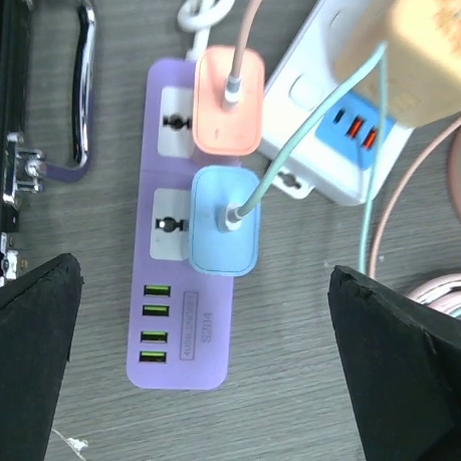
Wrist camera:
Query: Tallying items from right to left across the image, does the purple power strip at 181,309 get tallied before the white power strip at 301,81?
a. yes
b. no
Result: b.
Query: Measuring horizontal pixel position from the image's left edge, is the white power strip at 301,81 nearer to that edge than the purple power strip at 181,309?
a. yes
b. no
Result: b.
